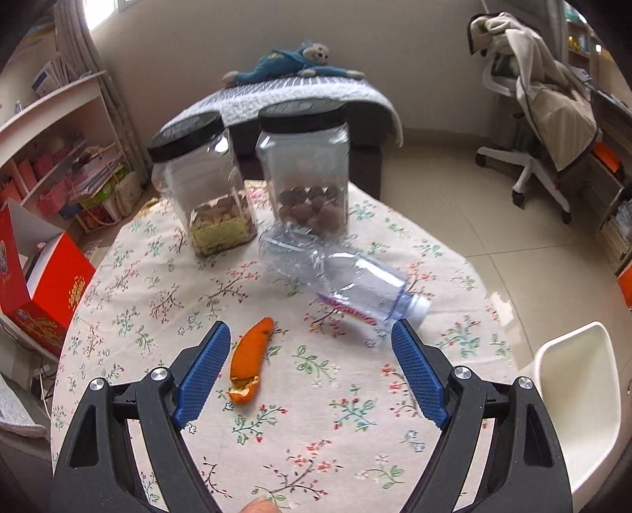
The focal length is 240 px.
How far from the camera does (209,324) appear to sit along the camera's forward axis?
0.239 meters

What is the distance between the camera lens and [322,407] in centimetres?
17.7

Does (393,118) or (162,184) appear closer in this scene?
(162,184)

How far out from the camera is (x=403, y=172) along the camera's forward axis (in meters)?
0.868

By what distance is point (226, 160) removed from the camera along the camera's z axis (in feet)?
0.757

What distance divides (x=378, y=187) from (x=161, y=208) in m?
0.499

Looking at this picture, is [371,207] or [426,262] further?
[371,207]

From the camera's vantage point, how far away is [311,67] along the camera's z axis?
593mm

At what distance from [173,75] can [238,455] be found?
50.68 inches

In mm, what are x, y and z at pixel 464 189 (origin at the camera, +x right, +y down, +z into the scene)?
(590, -277, 778)

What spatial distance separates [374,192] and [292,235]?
418 millimetres

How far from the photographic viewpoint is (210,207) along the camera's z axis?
0.258 m

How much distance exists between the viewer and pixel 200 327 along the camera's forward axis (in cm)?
23.7

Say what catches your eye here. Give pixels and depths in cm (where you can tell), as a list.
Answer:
- red box (44,292)
- empty clear plastic bottle (336,276)
- floral tablecloth (166,284): 27.8 cm
- orange peel (250,360): 19.5 cm

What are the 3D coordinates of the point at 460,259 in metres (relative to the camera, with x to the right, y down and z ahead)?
(0.187, -0.003, 0.265)

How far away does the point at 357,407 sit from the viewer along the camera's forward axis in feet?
0.570

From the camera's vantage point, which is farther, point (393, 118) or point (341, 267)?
point (393, 118)

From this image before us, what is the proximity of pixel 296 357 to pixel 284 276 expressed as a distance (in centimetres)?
9.2
